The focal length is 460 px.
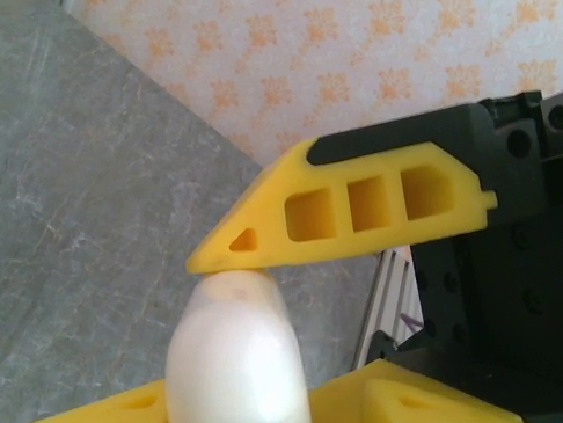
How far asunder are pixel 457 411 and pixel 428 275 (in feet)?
0.26

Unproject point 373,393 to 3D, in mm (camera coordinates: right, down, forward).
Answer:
(17, 33, 82)

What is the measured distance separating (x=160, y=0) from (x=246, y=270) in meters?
0.77

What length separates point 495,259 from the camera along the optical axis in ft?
0.41

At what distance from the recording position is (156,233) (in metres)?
0.53

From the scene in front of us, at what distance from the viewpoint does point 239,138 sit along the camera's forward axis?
0.81m

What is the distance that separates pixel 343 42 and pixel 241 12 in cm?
16.7

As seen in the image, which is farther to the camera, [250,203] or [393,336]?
[393,336]

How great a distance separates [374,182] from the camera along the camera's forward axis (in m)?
0.10

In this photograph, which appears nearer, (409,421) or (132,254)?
(409,421)

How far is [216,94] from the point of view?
2.586 feet

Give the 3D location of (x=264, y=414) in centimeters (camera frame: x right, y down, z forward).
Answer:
(-0.2, 2.8, 6.2)

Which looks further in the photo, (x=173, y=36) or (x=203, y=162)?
(x=173, y=36)

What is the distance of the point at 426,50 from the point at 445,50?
0.082 ft

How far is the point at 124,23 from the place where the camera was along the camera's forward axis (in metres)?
0.78

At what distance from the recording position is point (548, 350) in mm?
109

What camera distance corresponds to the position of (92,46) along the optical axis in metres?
0.72
